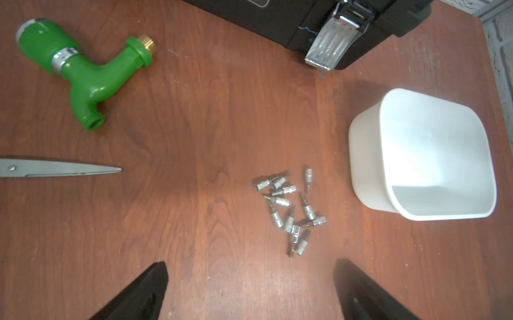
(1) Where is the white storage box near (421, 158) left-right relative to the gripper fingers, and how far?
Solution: 31.7 centimetres to the right
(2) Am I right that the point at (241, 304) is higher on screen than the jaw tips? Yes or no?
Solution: no
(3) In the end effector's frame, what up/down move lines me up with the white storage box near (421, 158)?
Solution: 5.3 centimetres down
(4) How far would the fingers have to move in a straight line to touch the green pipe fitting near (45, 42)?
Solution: 23.7 centimetres
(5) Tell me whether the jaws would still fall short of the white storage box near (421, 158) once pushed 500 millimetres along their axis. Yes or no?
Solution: no
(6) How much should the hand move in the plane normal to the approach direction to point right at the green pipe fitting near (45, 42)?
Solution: 17.6 centimetres to the left, 10.6 centimetres up
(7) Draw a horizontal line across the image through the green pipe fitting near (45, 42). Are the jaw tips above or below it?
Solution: below
